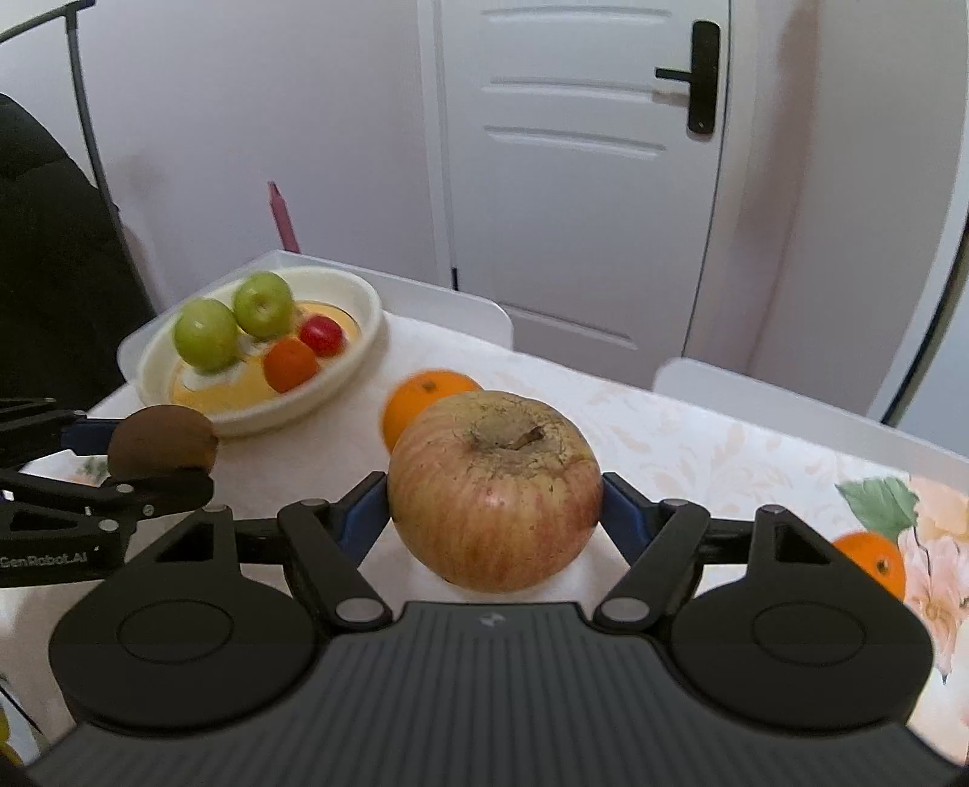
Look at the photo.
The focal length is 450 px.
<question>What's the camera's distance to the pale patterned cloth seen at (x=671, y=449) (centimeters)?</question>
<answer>24.9</answer>
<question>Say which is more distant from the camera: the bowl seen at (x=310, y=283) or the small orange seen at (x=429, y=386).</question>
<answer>bowl</answer>
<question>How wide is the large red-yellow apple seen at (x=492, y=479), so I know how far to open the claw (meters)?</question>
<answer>0.060</answer>
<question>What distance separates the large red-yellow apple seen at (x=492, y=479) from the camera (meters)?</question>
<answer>0.112</answer>
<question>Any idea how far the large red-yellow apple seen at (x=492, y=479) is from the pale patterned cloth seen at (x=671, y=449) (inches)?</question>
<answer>6.9</answer>
